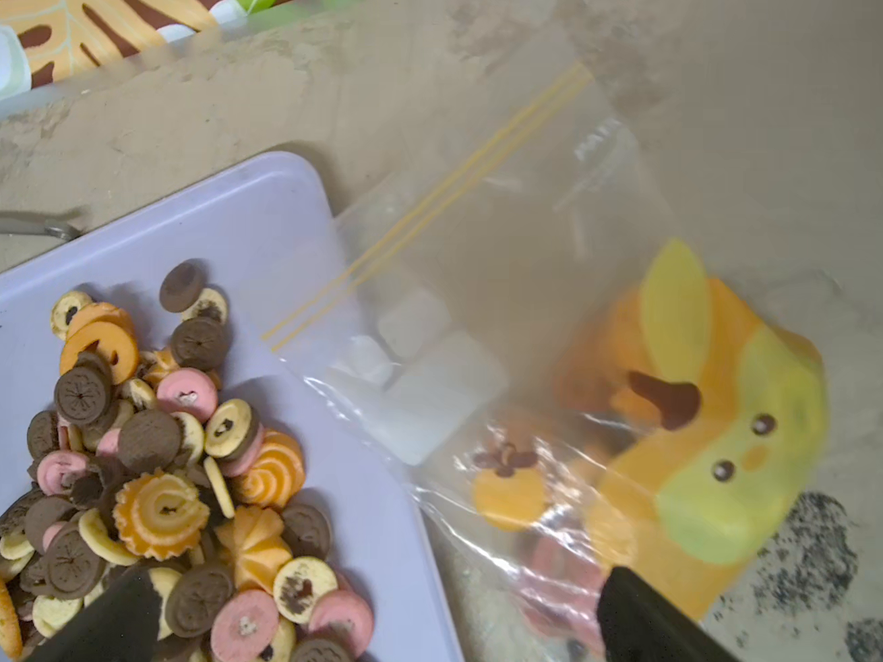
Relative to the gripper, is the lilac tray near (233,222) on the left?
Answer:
Yep.
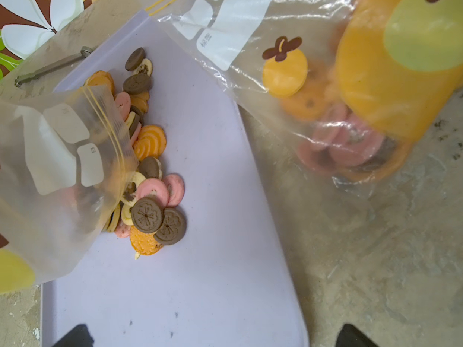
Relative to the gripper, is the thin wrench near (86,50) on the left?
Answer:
Yep.
